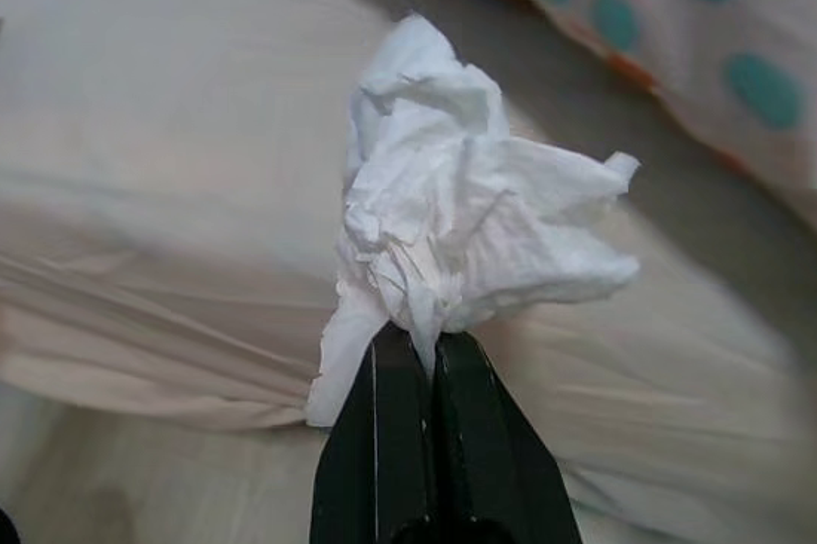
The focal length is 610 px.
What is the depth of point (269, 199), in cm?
23.5
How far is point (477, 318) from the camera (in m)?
0.10
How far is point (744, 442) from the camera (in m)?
0.20
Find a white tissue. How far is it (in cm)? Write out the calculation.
Location: (467, 216)
Opposite edges: (343, 217), (634, 260)
Size in the image = √((634 − 343)² + (260 − 217)²) = 294 px
Real size ≈ 4.7 cm
Distance = focal length × real size ÷ size in the image = 610 × 4.7 ÷ 294 = 9.8 cm
